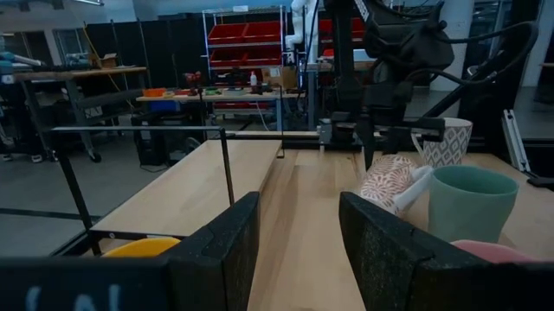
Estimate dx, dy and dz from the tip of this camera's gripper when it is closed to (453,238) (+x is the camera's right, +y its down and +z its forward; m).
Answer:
(0.202, 0.078, 0.230)

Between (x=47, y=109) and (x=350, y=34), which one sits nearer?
(x=350, y=34)

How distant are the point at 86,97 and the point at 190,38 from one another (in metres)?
1.587

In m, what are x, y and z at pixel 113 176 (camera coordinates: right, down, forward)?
(-1.799, 0.196, 3.029)

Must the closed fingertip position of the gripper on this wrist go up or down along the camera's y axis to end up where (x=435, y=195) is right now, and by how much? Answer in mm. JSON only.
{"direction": "down", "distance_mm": 27}

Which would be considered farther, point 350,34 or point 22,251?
point 22,251

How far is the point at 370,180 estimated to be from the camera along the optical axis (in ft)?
1.292

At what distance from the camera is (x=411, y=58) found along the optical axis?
42.3 cm

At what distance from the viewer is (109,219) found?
1.252 ft

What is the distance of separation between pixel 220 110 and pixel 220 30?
3.483ft

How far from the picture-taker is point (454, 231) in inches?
13.17

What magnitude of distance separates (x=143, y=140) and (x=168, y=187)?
323.7cm

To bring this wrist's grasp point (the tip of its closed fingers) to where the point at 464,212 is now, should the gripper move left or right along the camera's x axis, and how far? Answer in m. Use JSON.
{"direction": "right", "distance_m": 0.201}

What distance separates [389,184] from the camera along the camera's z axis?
0.376 metres

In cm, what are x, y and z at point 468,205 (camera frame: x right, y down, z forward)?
(21.1, 5.2, 30.9)

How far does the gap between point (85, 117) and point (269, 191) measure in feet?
12.599

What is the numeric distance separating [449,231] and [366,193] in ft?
0.349

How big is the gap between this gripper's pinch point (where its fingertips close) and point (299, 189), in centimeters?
44.0

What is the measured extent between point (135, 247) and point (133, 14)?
483.7cm

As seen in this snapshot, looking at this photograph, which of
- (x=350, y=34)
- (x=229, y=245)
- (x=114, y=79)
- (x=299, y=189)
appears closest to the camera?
(x=229, y=245)

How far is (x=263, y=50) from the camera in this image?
367.6cm

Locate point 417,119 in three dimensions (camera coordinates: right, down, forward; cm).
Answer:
(21.9, -6.2, 44.1)

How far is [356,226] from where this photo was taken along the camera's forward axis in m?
0.089

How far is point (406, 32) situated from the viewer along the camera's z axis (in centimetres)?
46.9

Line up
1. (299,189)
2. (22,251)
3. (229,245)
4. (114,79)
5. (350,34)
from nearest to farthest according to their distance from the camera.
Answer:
(229,245)
(299,189)
(350,34)
(22,251)
(114,79)

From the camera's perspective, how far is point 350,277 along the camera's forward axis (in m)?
0.330

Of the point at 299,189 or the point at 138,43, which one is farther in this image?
the point at 138,43
